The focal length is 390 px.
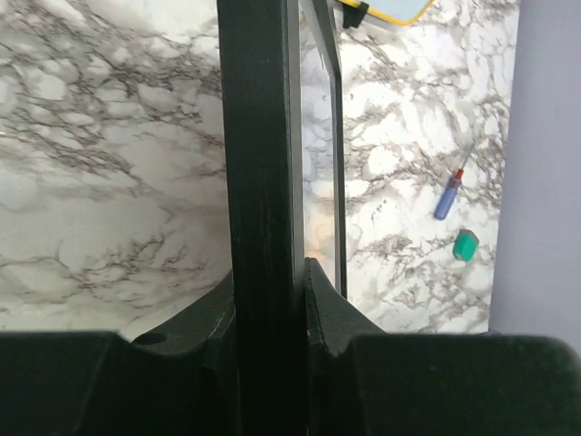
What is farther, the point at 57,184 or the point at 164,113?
the point at 164,113

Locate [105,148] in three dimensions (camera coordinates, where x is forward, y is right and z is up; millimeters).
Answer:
(358, -172, 65)

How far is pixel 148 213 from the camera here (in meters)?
0.387

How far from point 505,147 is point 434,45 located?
12.19 inches

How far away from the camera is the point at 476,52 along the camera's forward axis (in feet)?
2.295

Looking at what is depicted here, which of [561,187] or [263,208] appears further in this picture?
[561,187]

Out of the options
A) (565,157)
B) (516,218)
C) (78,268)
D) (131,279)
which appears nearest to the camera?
(78,268)

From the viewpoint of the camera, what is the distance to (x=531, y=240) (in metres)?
0.779

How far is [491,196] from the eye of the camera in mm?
783

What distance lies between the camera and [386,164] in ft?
1.915

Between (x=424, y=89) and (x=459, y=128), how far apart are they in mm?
123

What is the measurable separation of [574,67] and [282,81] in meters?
0.887

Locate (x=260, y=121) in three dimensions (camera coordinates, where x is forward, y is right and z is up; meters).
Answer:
(0.086, -0.007, 0.022)

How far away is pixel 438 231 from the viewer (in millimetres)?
683

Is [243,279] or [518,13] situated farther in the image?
[518,13]

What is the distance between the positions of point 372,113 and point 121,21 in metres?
0.345

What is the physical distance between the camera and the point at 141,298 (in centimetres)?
39.1

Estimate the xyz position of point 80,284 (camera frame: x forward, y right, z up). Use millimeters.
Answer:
(358, -195, -62)

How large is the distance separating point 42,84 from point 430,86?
54.8 centimetres

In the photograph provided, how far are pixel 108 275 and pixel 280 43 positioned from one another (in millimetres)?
349

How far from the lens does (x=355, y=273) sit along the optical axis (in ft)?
1.859

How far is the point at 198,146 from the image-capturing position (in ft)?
1.342

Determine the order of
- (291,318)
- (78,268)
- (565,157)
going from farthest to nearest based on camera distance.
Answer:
(565,157) → (78,268) → (291,318)
